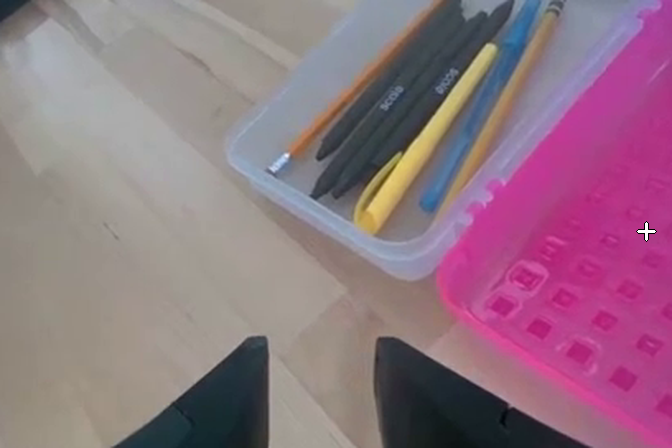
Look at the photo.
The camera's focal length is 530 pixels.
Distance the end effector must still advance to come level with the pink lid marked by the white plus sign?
12.0 centimeters
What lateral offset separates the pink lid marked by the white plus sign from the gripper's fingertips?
right by 14.6 centimeters
